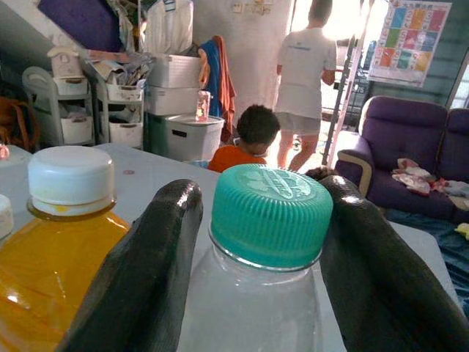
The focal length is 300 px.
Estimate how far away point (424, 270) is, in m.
0.060
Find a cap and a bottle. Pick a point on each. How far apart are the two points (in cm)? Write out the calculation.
Cap: pixel (271, 213), depth ≈ 6.9 cm
Bottle: pixel (251, 302), depth ≈ 8.3 cm
Offset in the image plane ≈ 2.7 cm
Depth offset = 8.3 - 6.9 = 1.4 cm
Total distance = √(offset in the image plane² + depth offset²) = √(2.7² + 1.4²) = 3.0 cm
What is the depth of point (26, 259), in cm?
11.6
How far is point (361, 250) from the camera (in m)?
0.065
